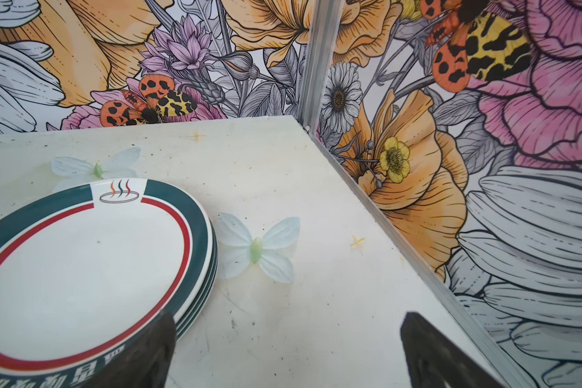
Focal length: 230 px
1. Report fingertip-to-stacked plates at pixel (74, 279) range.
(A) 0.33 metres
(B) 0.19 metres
(B)
